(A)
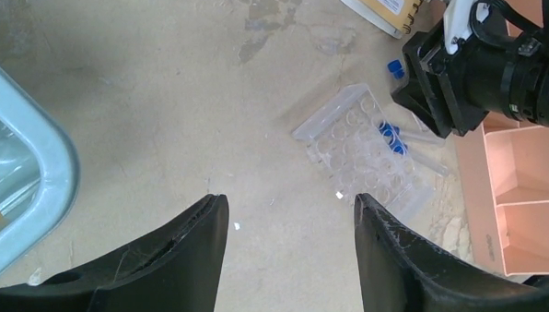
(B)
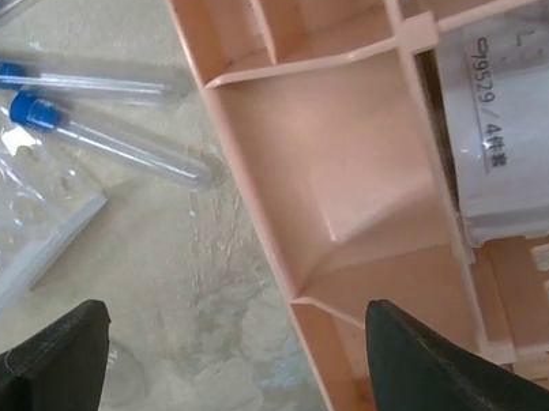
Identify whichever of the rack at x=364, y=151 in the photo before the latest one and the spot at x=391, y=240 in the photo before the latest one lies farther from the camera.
The rack at x=364, y=151 in the photo before the latest one is further away.

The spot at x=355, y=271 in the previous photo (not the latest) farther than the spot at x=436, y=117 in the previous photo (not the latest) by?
0.080 m more distance.

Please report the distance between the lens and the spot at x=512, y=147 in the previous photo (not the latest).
The spot at x=512, y=147 in the previous photo (not the latest) sits about 0.429 m away.

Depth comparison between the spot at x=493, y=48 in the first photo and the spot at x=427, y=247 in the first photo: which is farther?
Probably the spot at x=493, y=48 in the first photo.

